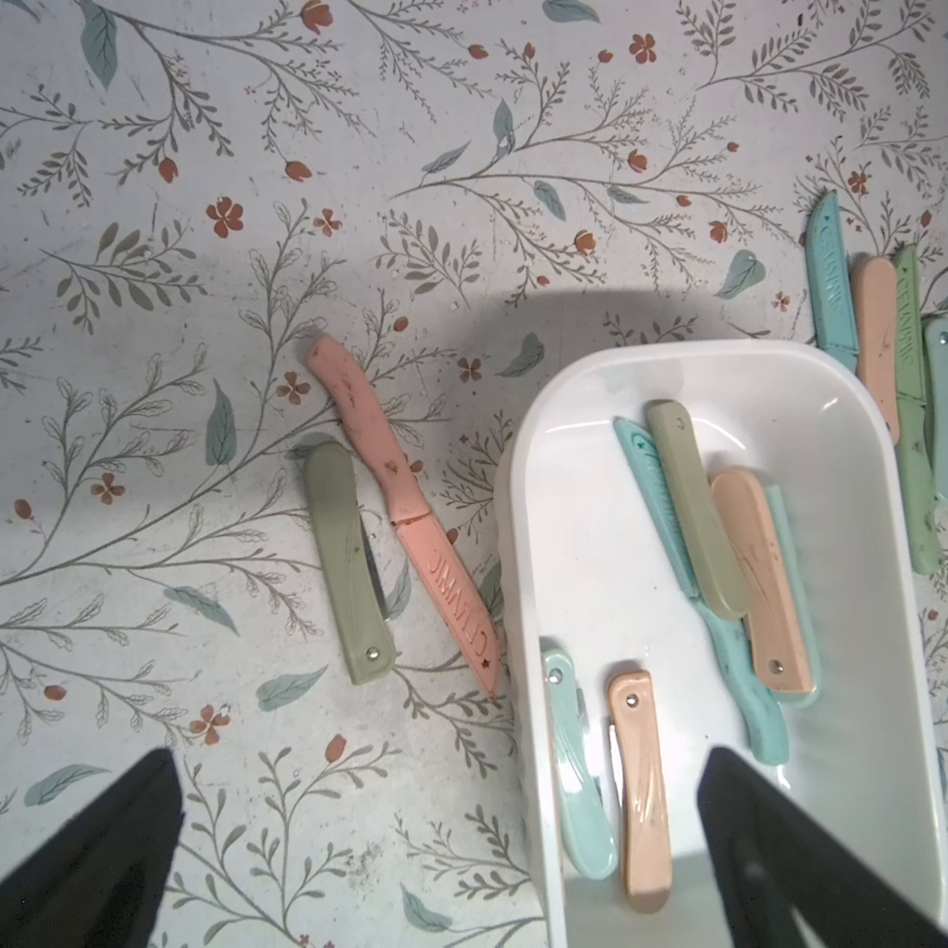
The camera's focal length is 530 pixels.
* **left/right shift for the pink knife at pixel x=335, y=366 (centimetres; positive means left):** 4.5
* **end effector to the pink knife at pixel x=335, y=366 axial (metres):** 0.169
